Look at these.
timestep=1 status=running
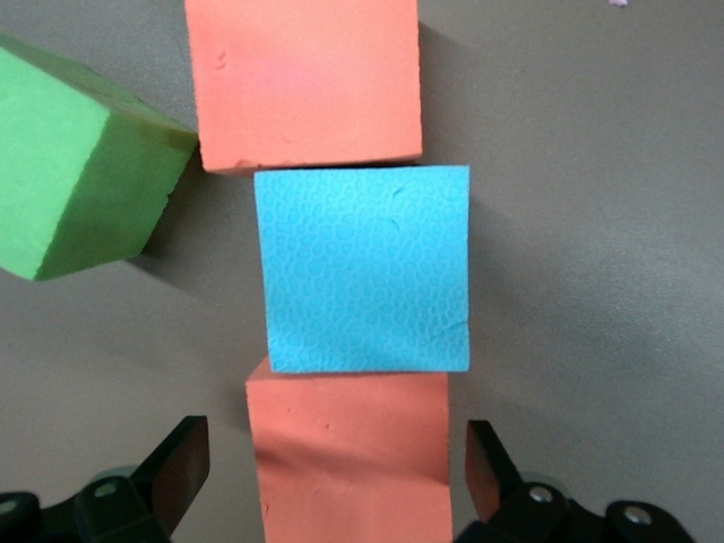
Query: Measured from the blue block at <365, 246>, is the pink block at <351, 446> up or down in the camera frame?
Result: down
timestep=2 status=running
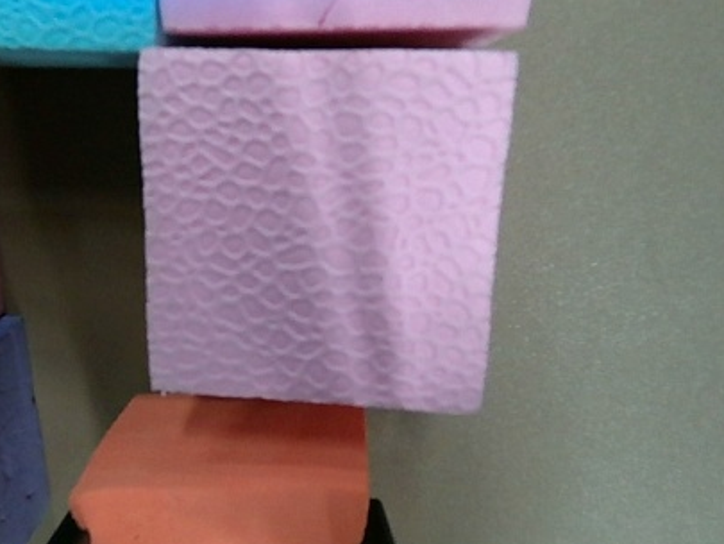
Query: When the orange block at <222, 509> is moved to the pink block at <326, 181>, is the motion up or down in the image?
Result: up
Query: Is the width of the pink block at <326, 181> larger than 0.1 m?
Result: No
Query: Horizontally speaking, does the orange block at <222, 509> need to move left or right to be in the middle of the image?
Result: right
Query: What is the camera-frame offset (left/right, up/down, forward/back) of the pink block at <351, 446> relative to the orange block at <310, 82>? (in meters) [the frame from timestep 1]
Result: right 0.010, then down 0.105, then forward 0.017
